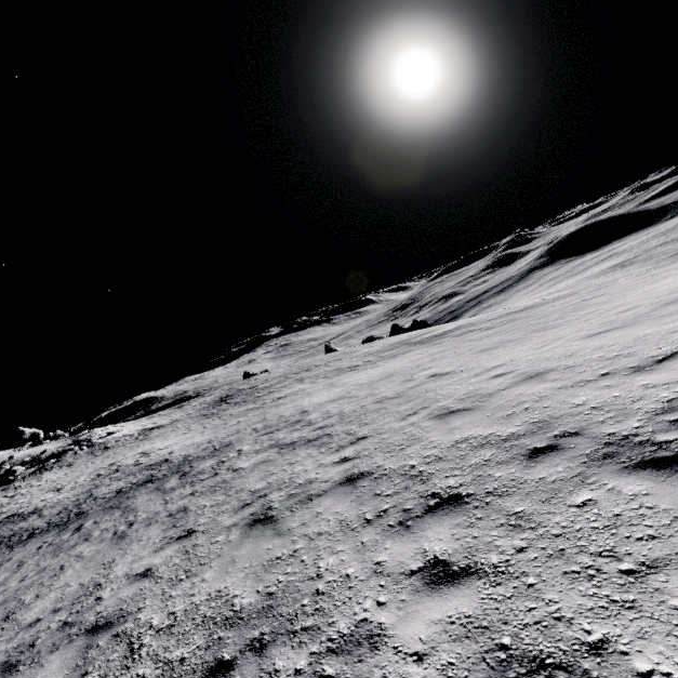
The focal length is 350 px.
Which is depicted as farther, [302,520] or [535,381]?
[535,381]

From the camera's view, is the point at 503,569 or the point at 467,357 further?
the point at 467,357

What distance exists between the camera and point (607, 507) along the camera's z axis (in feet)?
9.58

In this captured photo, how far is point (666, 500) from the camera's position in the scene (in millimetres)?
2699

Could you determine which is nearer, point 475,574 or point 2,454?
point 475,574

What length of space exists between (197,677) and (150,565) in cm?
402

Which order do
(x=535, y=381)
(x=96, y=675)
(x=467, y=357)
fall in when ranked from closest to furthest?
(x=96, y=675)
(x=535, y=381)
(x=467, y=357)

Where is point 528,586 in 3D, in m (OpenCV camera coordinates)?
(1.41, 1.86, 2.58)

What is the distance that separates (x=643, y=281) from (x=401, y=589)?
1531 centimetres

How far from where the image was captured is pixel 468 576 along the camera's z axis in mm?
2948

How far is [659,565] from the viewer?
225cm

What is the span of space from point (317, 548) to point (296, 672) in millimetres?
1605

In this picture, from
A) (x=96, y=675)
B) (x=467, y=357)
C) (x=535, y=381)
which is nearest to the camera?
(x=96, y=675)

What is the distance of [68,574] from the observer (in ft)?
26.8

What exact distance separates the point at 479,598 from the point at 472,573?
0.92 feet

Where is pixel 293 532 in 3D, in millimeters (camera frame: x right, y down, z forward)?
(-679, 2914, 5195)

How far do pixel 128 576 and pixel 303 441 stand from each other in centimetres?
503

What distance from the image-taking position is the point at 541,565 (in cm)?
270

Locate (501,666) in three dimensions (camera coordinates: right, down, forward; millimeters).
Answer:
(1004, 2033, 2137)

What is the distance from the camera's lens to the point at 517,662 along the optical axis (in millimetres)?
2114

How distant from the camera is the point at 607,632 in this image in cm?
203

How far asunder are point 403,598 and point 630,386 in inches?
161

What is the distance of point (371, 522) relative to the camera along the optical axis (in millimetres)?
4451
